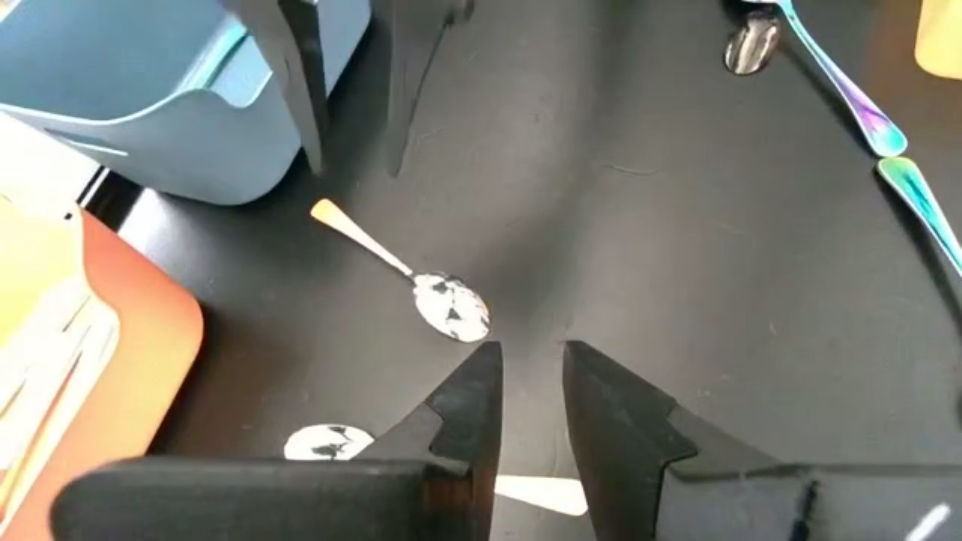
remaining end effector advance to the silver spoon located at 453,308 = 0.196 m
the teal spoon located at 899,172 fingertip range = 0.328 m
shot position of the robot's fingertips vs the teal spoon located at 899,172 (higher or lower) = lower
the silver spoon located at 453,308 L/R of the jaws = left
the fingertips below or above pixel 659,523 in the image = above
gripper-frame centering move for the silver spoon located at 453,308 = left: 0.032 m; down: 0.074 m
